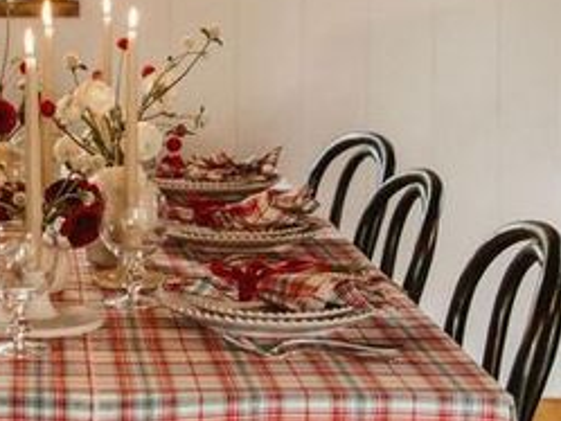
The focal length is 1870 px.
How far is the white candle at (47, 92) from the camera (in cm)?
312.4
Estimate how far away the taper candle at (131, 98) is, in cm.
260.0
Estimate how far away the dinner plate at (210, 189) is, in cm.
378.7
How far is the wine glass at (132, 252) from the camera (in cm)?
276.6
